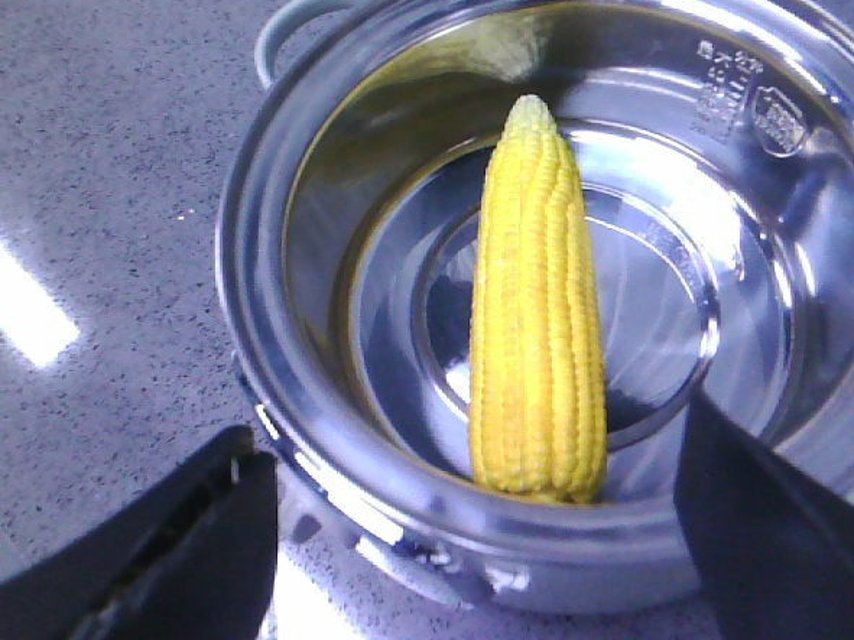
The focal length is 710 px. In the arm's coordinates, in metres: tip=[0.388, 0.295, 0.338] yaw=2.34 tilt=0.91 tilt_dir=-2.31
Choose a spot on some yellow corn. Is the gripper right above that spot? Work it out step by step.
Yellow corn: at (538, 419)
Going straight down, the gripper lands at: (500, 558)
Error right in the image: about 0.013 m
Error up in the image: about 0.042 m
Image right, in the arm's axes = (cos(yaw), sin(yaw)) = (cos(2.34), sin(2.34)) = (-0.696, 0.718)
Image up, in the arm's axes = (-sin(yaw), cos(yaw)) = (-0.718, -0.696)
Move = error right * image right + error up * image up = 0.013 * (-0.696, 0.718) + 0.042 * (-0.718, -0.696) = (-0.039, -0.020) m
Goal = tip + move = (0.388, 0.295) + (-0.039, -0.020) = (0.349, 0.275) m
Length of the move = sqrt((-0.039)^2 + (-0.020)^2) = 0.044 m
Lined up (within 0.02 m)? 0.044 >= 0.02, so no
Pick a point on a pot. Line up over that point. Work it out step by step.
Pot: at (746, 140)
Going straight down, the gripper lands at: (500, 558)
Error right in the image: about 0.106 m
Error up in the image: about 0.165 m
Image right, in the arm's axes = (cos(yaw), sin(yaw)) = (cos(2.34), sin(2.34)) = (-0.696, 0.718)
Image up, in the arm's axes = (-sin(yaw), cos(yaw)) = (-0.718, -0.696)
Move = error right * image right + error up * image up = 0.106 * (-0.696, 0.718) + 0.165 * (-0.718, -0.696) = (-0.192, -0.039) m
Goal = tip + move = (0.388, 0.295) + (-0.192, -0.039) = (0.196, 0.256) m
Length of the move = sqrt((-0.192)^2 + (-0.039)^2) = 0.196 m
Lined up already (within 0.02 m)? 0.196 >= 0.02, so no
